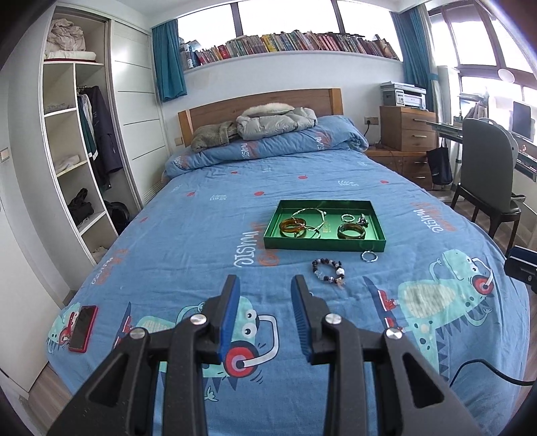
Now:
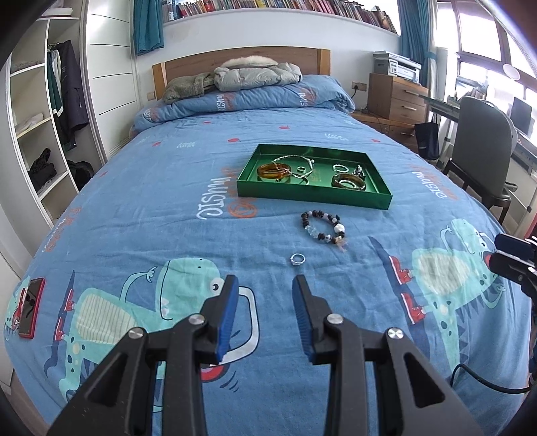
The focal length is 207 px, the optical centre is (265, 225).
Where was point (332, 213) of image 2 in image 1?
[336, 259]
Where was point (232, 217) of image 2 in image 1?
[261, 266]
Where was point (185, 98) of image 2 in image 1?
[212, 147]
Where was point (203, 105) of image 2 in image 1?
[229, 154]
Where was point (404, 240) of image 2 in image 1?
[394, 277]
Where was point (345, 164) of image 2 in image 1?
[352, 213]
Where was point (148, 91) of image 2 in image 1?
[175, 136]
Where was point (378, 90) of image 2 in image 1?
[389, 122]
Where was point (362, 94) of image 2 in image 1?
[375, 128]
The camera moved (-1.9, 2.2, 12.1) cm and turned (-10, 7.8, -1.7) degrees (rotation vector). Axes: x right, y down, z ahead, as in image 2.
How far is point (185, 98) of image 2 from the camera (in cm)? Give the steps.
In image 1: (212, 147)
Lens distortion: too large to triangulate
Depth: about 110.8 cm
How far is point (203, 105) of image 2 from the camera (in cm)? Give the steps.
In image 1: (229, 154)
Lens distortion: too large to triangulate
Depth: about 113.4 cm
